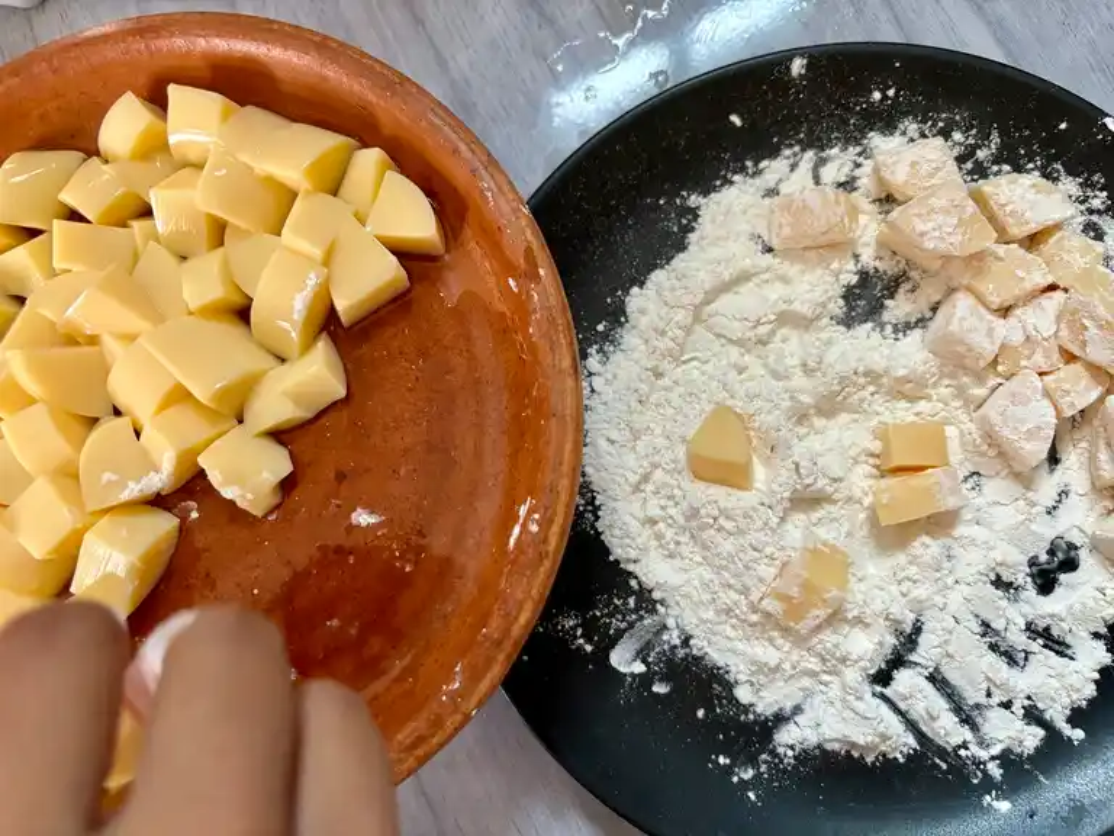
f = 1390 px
> For this image, determine the depth of point (650, 180). Answer in mm. Digits only.
396
> Need depth of point (775, 369) from the camera. Answer in mm. Digits only.
376
> Please report the distance between the lens and the yellow tofu cube at (211, 359). Answer in mm. Digits only.
339
> So how far away from us is point (1110, 9) in this picture? Answer in mm. Digits only.
428
> Let me know the depth of point (866, 392). Answer in mm. Digits only.
375
